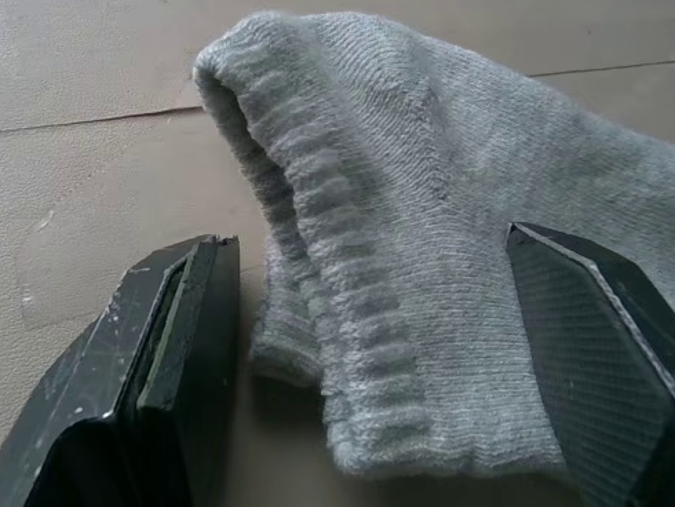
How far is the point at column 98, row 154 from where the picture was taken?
Looks like 0.106 metres.
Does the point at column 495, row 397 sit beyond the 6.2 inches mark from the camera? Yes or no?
No
